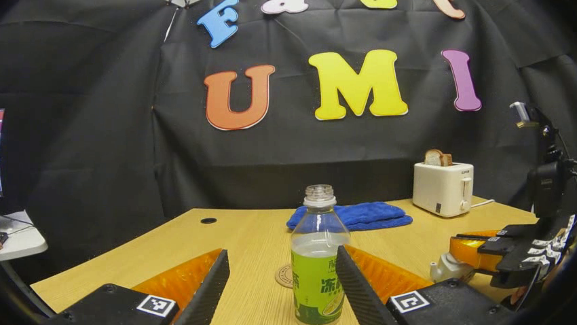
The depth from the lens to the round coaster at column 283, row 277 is 12.1 in.
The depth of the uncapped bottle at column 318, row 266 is 6.6 in.
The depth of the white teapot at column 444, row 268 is 7.5 in.
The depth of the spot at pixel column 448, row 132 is 24.7 in.
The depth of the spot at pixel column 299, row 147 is 27.9 in.
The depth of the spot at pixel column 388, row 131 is 26.2 in.
